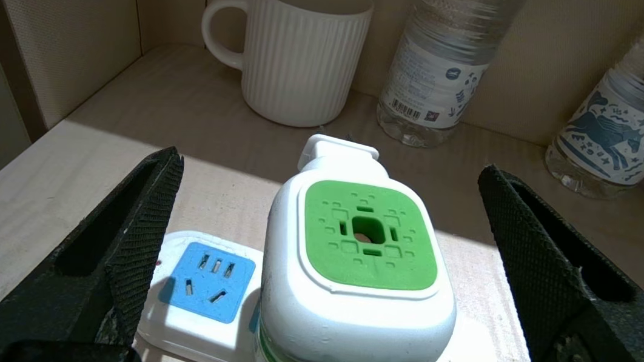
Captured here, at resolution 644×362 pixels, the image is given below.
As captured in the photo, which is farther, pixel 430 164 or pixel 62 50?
pixel 430 164

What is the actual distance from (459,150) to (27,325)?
320mm

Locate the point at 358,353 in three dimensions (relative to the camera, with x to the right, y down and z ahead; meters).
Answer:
(0.008, 0.038, 0.086)

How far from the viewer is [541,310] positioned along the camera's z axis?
90 mm

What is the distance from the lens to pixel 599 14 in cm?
29.4

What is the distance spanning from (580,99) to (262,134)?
0.864 ft

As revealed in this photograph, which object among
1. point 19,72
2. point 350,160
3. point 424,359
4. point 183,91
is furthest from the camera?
point 183,91

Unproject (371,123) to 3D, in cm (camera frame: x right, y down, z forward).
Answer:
(4.1, -4.9, 33.3)

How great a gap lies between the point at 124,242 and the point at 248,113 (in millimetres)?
235

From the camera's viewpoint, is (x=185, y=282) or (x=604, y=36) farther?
(x=604, y=36)

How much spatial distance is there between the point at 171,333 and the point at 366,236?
9.1 cm

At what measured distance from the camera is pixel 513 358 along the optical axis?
19.9cm

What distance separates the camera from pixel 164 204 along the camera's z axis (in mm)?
109

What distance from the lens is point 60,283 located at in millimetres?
68

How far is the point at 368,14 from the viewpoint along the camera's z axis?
0.270m

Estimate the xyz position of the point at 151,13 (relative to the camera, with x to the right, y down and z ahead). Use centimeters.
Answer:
(-14.6, -14.3, 32.6)

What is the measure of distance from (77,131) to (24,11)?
76mm

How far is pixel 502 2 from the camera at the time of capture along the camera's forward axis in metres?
0.246

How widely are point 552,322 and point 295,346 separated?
5.6 cm

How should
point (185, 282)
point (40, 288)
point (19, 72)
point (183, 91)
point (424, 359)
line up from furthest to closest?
1. point (183, 91)
2. point (19, 72)
3. point (185, 282)
4. point (424, 359)
5. point (40, 288)

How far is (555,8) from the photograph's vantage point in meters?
0.297

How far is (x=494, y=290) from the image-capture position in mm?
230

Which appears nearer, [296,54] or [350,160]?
[350,160]
